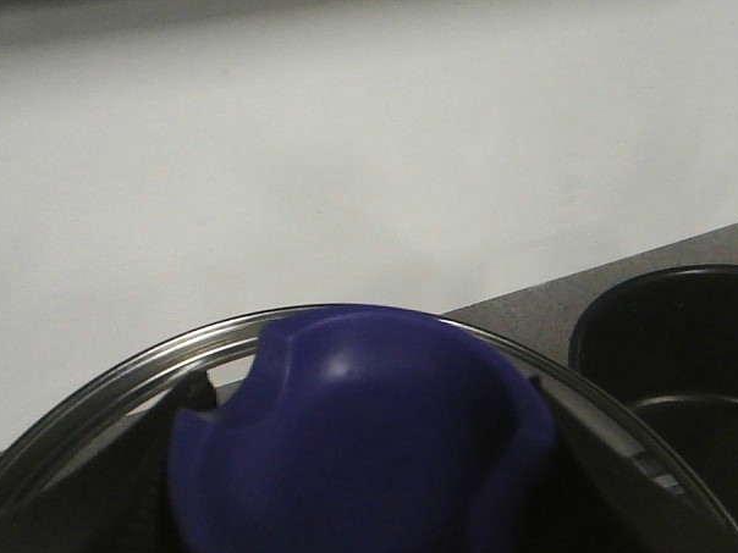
1. What's the distance to pixel (504, 236) from the camera position, in inches? Digits only.
19.6
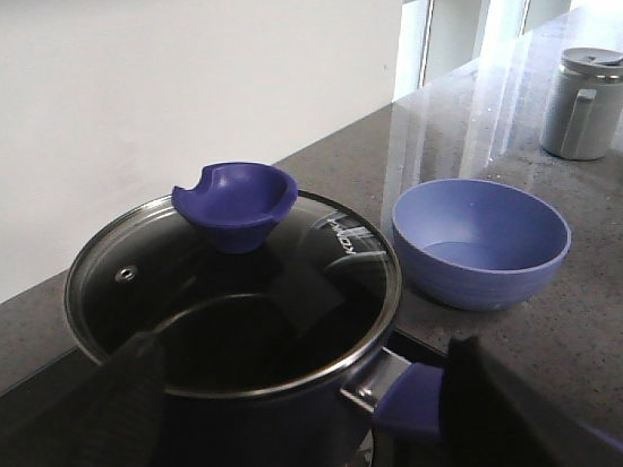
2. What's the distance to pixel (184, 54) from the camera position, in inches? Digits only.
20.6
